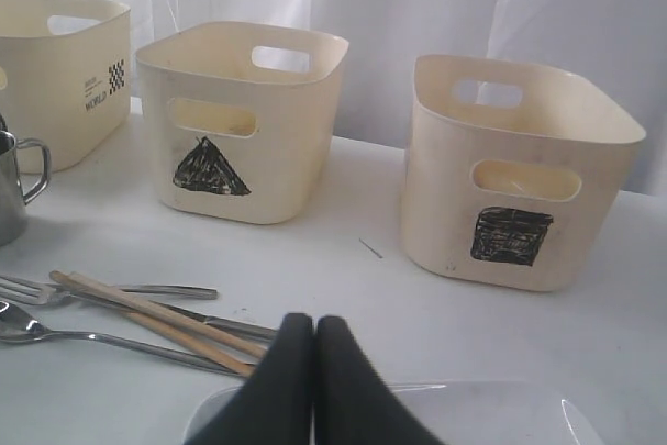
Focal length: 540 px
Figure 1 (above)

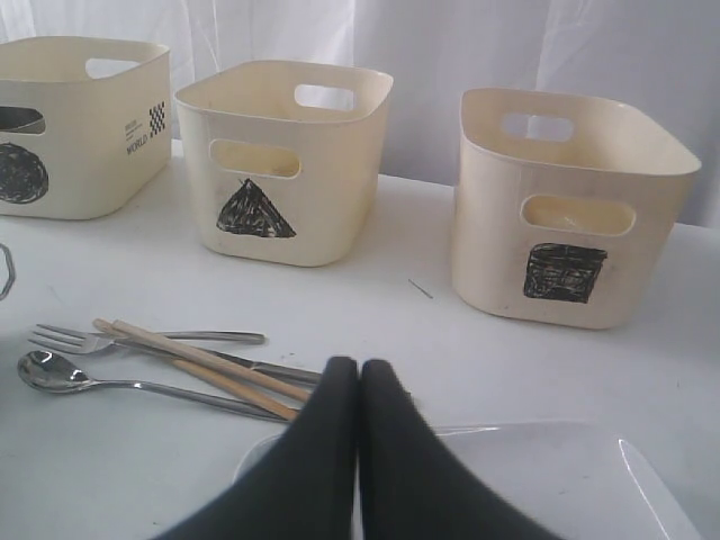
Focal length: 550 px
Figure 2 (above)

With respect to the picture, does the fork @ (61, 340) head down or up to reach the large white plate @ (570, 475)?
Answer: down
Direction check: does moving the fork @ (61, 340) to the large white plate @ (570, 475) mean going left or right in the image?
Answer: right
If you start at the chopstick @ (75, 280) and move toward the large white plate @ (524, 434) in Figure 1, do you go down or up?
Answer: down
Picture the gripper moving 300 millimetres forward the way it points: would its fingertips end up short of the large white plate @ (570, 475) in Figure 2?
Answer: no
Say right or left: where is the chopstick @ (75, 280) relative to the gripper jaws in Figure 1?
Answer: left
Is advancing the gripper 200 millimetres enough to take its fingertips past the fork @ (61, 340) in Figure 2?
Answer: no
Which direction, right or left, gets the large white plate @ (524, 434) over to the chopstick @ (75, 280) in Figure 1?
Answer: left
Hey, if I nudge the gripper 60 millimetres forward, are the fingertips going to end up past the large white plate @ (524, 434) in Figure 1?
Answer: no
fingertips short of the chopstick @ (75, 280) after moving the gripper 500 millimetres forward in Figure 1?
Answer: no
